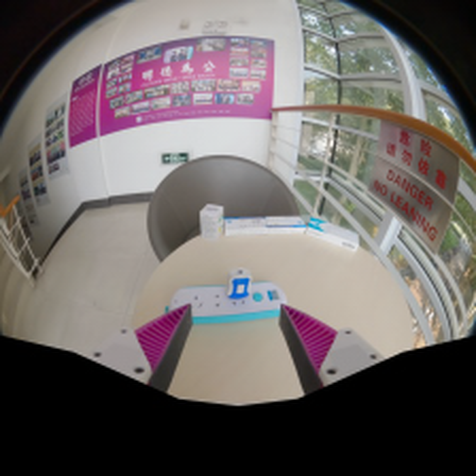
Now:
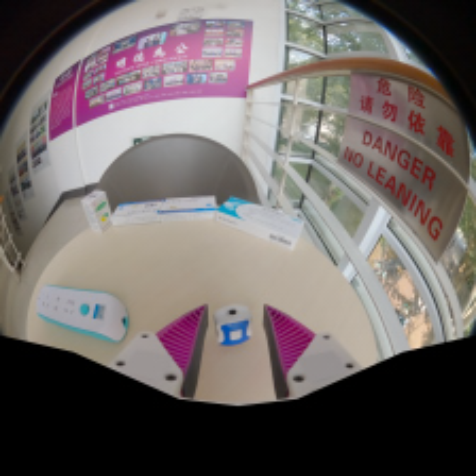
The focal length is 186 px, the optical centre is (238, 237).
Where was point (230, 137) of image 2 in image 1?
[257, 156]
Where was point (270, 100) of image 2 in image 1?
[294, 124]
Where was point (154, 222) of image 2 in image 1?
[263, 233]
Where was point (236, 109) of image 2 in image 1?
[262, 130]
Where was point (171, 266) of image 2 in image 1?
[294, 262]
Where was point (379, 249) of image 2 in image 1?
[392, 258]
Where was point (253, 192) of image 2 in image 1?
[297, 211]
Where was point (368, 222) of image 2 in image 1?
[383, 234]
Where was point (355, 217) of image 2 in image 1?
[370, 231]
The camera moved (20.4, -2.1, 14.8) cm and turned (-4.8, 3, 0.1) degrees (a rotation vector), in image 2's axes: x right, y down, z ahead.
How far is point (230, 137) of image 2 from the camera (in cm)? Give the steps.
Match in image 1: (257, 156)
Lens distortion: too large to triangulate
Estimated depth ≈ 191.0 cm
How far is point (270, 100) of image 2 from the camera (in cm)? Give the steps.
Match in image 1: (294, 124)
Lens distortion: too large to triangulate
Estimated depth ≈ 162.7 cm
